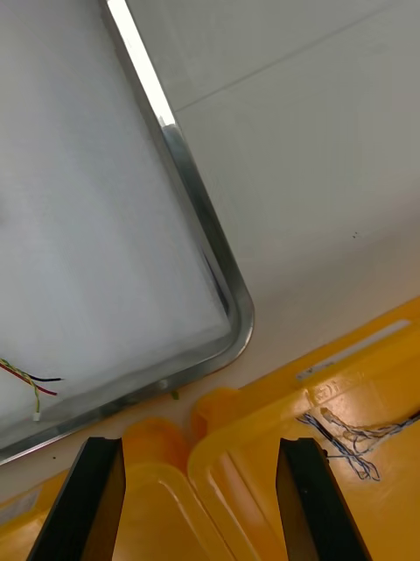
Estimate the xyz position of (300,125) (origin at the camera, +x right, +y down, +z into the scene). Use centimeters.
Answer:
(7.2, -11.3, 25.2)

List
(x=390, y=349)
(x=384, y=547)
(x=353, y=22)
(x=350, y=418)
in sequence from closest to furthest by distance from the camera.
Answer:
(x=390, y=349) < (x=353, y=22) < (x=350, y=418) < (x=384, y=547)

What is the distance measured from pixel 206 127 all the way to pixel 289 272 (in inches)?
4.85

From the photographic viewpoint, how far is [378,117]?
0.842ft

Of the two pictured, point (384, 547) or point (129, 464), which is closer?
point (129, 464)

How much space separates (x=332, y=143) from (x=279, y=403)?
0.624 feet

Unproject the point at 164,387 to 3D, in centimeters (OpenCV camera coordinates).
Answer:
(-2.7, 7.6, 24.5)

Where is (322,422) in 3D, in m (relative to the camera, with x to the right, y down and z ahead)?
(0.101, 0.120, 0.290)

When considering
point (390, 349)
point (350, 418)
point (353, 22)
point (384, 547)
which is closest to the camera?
point (390, 349)

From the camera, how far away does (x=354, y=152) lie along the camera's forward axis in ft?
0.851

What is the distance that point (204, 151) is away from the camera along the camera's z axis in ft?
0.814

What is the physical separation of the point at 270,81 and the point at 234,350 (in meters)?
0.193

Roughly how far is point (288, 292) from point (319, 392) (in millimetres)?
83

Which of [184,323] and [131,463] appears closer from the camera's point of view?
[131,463]

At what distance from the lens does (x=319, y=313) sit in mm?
277

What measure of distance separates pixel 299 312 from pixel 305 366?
42 millimetres

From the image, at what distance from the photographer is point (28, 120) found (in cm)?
23.2

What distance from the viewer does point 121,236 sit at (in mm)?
250

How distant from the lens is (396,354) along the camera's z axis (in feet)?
0.710

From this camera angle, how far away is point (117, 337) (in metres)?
0.262

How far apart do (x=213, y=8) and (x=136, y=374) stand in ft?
0.866

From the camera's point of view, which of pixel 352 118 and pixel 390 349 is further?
pixel 352 118

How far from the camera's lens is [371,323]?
27.7cm
